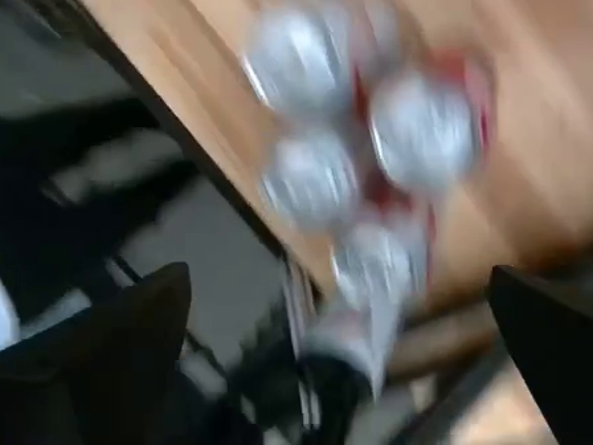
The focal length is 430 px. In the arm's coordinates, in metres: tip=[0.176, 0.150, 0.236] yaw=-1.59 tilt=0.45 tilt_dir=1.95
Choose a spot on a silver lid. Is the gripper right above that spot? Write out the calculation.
Silver lid: pixel (421, 111)
Spot straight below the gripper: (436, 125)
Error right in the image ≈ -0.008 m
Error up in the image ≈ 0.006 m
Image right, in the arm's axes = (cos(yaw), sin(yaw)) = (cos(-1.59), sin(-1.59)) = (-0.019, -1.000)
Image up, in the arm's axes = (-sin(yaw), cos(yaw)) = (1.000, -0.019)
Move = error right * image right + error up * image up = -0.008 * (-0.019, -1.000) + 0.006 * (1.000, -0.019) = (0.006, 0.008) m
Target = tip + move = (0.176, 0.150) + (0.006, 0.008) = (0.182, 0.158) m
Distance to move = sqrt(0.006^2 + 0.008^2) = 0.010 m
Lined up (within 0.02 m)? 0.010 < 0.02, so yes
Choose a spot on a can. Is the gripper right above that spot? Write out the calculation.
Can: pixel (315, 175)
Spot straight below the gripper: (436, 125)
Error right in the image ≈ -0.063 m
Error up in the image ≈ -0.038 m
Image right, in the arm's axes = (cos(yaw), sin(yaw)) = (cos(-1.59), sin(-1.59)) = (-0.019, -1.000)
Image up, in the arm's axes = (-sin(yaw), cos(yaw)) = (1.000, -0.019)
Move = error right * image right + error up * image up = -0.063 * (-0.019, -1.000) + (-0.038) * (1.000, -0.019) = (-0.037, 0.064) m
Target = tip + move = (0.176, 0.150) + (-0.037, 0.064) = (0.139, 0.214) m
Distance to move = sqrt((-0.037)^2 + 0.064^2) = 0.074 m
Lined up (within 0.02 m)? 0.074 >= 0.02, so no
